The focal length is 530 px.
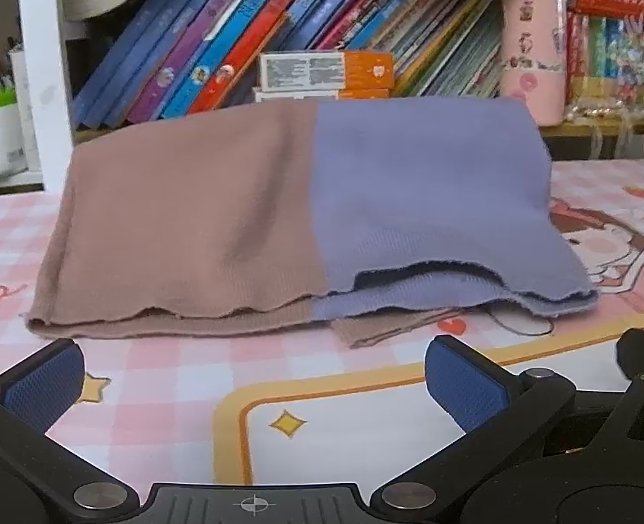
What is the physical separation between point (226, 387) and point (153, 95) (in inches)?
16.80

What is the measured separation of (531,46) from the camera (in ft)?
1.769

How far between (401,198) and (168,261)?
7.05 inches

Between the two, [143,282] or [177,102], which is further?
[177,102]

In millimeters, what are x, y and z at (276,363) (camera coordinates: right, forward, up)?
(-21, 251, -49)

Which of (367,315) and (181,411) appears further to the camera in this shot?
(367,315)

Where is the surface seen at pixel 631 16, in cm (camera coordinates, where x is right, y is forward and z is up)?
(47.3, 61.8, 34.3)

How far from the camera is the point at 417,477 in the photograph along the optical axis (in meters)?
0.069

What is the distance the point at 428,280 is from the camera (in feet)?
0.930

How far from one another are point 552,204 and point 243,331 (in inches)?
12.86

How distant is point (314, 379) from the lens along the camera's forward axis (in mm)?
239

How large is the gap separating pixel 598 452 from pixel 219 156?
1.124 feet

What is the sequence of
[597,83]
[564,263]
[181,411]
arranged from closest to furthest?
[181,411], [564,263], [597,83]

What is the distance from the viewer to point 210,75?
55.3 cm

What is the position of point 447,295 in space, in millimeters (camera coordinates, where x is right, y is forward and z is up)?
(68, 280, -19)

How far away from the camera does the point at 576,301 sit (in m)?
0.279

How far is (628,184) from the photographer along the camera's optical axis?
0.511 m

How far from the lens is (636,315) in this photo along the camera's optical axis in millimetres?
278

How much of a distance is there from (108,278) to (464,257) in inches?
8.27

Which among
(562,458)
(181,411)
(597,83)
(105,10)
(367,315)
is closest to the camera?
(562,458)

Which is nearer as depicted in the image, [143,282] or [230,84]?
[143,282]

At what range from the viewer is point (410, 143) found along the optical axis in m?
0.403

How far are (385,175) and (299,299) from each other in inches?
6.00
